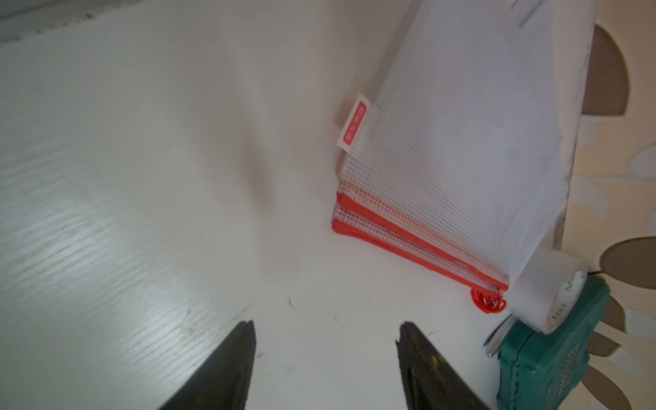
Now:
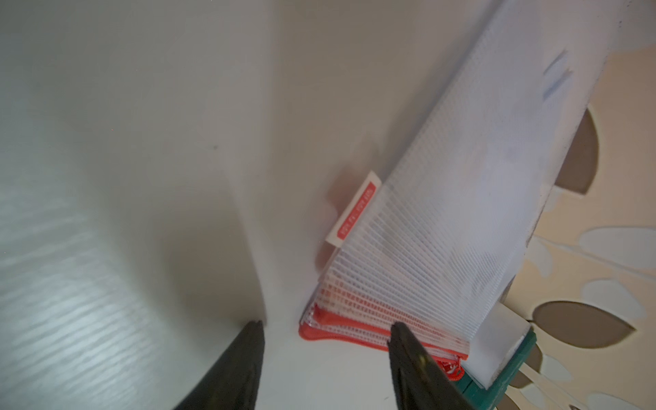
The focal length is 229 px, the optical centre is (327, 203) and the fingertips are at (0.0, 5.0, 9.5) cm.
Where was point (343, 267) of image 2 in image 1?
[353, 168]
